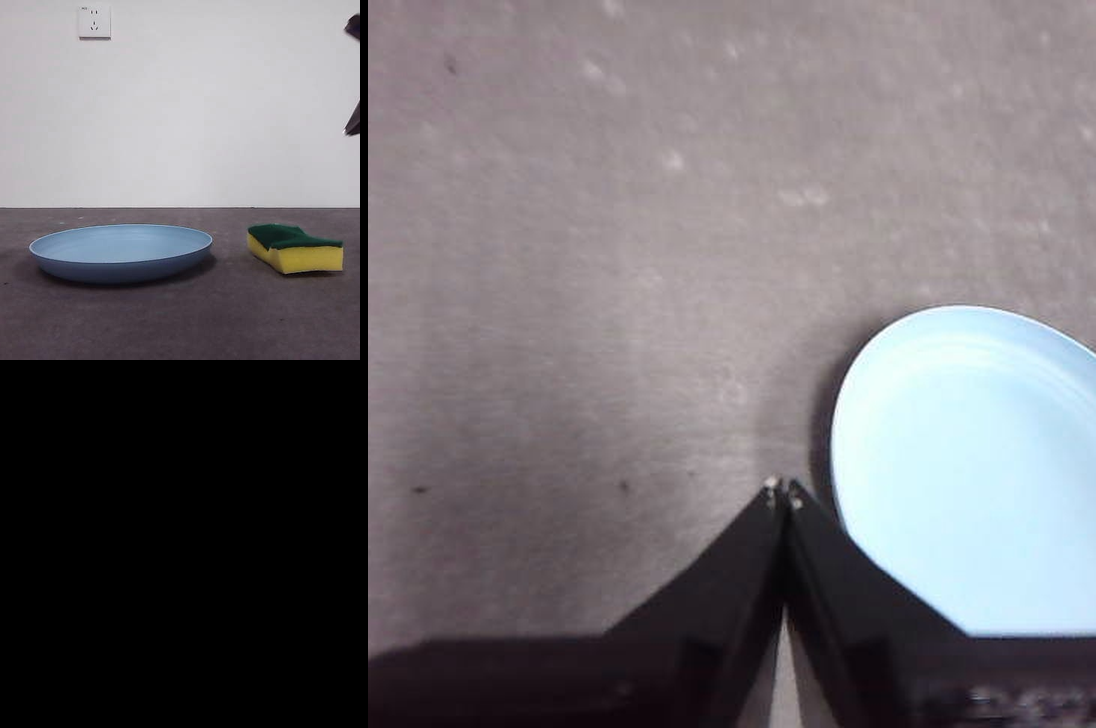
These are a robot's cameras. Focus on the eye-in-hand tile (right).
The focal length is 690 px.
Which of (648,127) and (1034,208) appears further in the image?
(1034,208)

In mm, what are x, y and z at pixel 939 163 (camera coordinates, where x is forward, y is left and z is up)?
(468, -143, 139)

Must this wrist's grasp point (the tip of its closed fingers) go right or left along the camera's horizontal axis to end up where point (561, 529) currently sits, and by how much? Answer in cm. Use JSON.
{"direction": "left", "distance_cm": 7.5}

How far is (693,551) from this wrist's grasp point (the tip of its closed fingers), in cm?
15.6

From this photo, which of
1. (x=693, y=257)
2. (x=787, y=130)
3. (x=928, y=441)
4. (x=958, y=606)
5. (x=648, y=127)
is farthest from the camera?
(x=787, y=130)

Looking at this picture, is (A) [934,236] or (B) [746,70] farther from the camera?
(B) [746,70]

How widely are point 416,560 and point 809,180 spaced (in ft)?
0.972

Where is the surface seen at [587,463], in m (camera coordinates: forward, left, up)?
(0.287, 0.059, -0.041)

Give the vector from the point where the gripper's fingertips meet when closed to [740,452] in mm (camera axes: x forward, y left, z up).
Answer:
(176, 6, -13)

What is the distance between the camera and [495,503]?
27.0 centimetres

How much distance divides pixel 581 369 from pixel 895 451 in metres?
0.150

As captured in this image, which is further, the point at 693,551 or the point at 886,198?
the point at 886,198

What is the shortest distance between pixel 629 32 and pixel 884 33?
0.211 metres

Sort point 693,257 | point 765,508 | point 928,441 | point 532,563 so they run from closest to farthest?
point 765,508
point 532,563
point 928,441
point 693,257

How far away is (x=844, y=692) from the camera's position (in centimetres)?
7.3

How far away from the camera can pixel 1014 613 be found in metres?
0.294

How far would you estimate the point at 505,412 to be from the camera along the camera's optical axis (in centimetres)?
29.1

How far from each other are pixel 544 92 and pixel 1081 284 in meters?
0.352

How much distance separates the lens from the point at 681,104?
42.7 centimetres

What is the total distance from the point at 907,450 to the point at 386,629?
0.222 m

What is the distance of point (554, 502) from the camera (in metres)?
0.276

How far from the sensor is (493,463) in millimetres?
278

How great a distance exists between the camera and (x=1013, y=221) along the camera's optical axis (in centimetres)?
45.5

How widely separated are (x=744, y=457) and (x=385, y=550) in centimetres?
14.0

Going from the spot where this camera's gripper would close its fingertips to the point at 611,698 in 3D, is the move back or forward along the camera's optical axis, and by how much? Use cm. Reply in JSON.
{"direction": "back", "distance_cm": 7.9}

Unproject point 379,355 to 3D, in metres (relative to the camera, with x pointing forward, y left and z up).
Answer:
(0.290, 0.141, 0.003)

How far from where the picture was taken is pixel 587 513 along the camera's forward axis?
27.6 cm
